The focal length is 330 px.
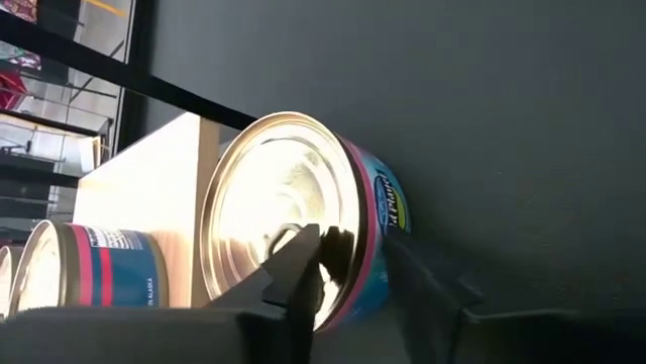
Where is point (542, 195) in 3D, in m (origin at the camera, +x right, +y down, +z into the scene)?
(0.069, 0.003, 0.104)

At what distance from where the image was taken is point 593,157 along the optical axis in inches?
3.83

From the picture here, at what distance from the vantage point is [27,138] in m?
2.836

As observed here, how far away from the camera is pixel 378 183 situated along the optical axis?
110 mm

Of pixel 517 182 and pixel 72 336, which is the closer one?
pixel 72 336

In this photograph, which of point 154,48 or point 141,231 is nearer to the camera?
point 141,231

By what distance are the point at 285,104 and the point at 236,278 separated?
0.349 ft

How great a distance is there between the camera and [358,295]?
10.1cm

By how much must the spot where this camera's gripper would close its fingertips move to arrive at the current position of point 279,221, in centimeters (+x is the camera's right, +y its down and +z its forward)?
(-2.7, -0.6, 0.7)

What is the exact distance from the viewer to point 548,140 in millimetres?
105

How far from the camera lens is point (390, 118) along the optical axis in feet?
0.475

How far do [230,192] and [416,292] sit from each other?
0.084 meters

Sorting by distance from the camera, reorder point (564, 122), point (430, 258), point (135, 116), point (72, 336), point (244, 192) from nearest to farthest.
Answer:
1. point (72, 336)
2. point (430, 258)
3. point (564, 122)
4. point (244, 192)
5. point (135, 116)

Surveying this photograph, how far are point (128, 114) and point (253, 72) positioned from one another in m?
0.197

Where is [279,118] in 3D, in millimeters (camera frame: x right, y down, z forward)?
(-17, -24, 120)

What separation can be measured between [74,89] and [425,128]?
3.913 m

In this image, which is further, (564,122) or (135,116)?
(135,116)

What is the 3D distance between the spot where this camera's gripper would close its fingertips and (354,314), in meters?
0.025

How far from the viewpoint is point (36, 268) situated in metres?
0.157

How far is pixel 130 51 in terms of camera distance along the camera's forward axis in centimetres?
35.2

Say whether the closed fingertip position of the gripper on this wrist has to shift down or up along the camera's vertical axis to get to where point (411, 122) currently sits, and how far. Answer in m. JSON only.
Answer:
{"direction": "up", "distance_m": 0.045}

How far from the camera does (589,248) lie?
9.5cm

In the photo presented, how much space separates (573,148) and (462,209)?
0.127 ft

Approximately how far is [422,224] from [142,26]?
0.391 m

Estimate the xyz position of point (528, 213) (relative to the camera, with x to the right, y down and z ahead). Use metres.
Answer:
(0.066, 0.009, 0.106)

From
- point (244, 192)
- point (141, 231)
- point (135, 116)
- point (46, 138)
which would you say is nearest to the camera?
point (244, 192)

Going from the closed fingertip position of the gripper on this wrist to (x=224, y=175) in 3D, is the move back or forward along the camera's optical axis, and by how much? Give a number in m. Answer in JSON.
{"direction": "forward", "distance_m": 0.027}
